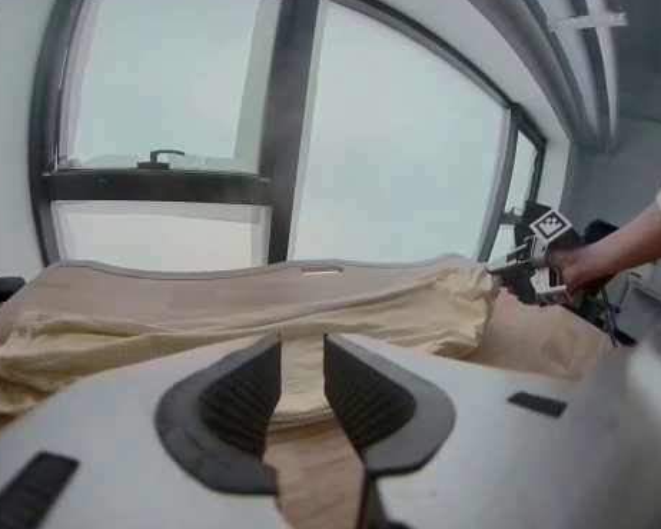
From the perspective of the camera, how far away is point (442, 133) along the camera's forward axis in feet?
3.32

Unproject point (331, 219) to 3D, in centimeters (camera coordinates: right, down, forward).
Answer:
(0.5, -20.1, 94.7)

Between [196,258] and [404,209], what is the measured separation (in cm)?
102.4

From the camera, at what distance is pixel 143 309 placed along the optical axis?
0.29 meters

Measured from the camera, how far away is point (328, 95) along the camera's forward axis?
2.272ft

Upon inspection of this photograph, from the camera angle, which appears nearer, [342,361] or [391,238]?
[342,361]

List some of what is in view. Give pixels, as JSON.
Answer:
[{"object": "window", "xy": [392, 139]}]

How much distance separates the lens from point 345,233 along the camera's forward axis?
3.324ft

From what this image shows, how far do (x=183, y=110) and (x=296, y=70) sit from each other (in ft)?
1.36

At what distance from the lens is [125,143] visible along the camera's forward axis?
468 mm

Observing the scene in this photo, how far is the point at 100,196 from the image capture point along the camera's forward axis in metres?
0.46

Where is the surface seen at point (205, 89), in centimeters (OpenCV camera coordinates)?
(-41.7, -59.3, 50.8)

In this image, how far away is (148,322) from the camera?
0.27 metres

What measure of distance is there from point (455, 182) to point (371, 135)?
706mm

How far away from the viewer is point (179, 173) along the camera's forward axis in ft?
1.84

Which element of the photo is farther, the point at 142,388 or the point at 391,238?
the point at 391,238

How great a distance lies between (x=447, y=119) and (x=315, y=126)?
81.2 centimetres

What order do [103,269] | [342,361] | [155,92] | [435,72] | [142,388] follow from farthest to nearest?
[435,72] > [155,92] > [103,269] > [342,361] > [142,388]
